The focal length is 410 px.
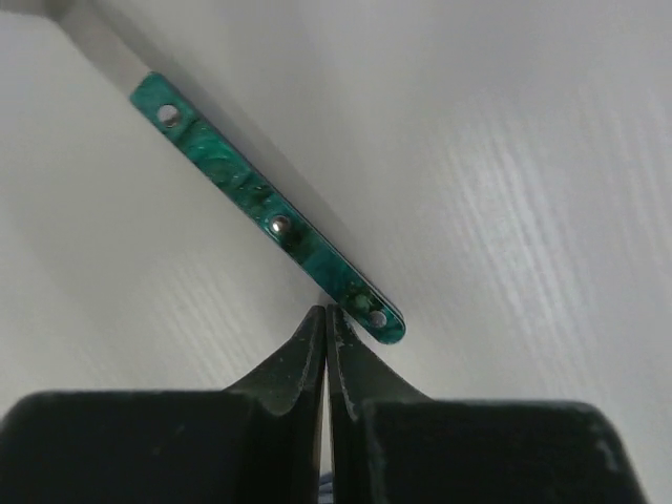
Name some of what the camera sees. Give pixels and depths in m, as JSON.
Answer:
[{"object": "desk", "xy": [504, 158], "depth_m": 0.127}, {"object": "green-handled utensil", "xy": [264, 215], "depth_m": 0.131}]

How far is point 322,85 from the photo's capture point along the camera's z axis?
0.12m

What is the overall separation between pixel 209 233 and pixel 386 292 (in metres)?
0.07

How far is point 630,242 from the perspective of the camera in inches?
5.16

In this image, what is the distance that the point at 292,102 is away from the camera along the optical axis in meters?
0.13

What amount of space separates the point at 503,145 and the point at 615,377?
0.10 meters

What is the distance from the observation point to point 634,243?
131 millimetres

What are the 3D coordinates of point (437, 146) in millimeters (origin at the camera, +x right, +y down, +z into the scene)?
(31, -34, 127)

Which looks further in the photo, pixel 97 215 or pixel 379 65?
pixel 97 215

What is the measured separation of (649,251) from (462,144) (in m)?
0.07

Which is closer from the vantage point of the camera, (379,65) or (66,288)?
(379,65)

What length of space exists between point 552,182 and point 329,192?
0.231 feet

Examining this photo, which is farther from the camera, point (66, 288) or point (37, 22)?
point (66, 288)

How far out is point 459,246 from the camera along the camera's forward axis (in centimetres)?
13.7

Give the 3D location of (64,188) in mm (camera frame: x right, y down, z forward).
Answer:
(-95, -24, 143)

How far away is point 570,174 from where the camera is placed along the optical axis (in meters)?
0.13

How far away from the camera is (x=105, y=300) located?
0.511 ft

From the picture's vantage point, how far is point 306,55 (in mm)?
122
